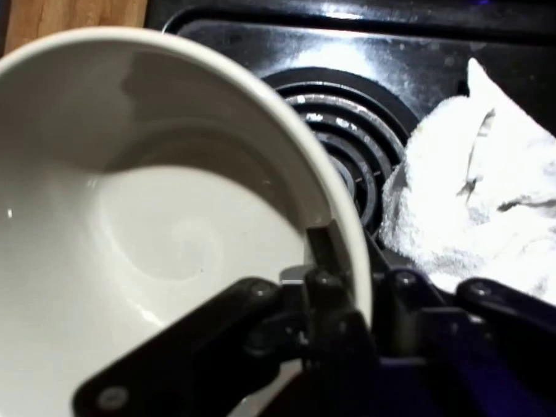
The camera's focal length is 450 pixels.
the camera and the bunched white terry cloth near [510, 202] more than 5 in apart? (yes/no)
Yes

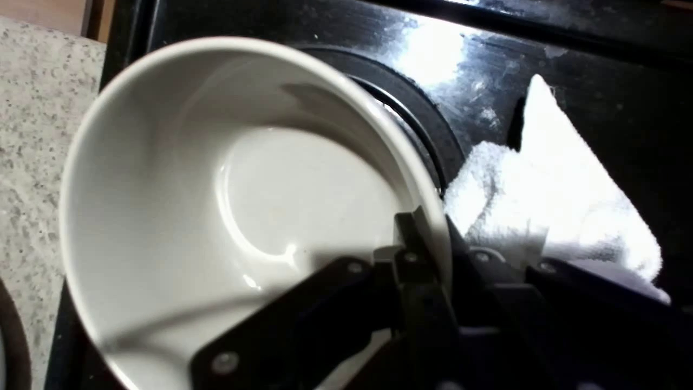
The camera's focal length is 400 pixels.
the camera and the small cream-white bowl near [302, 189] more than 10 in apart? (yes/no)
No

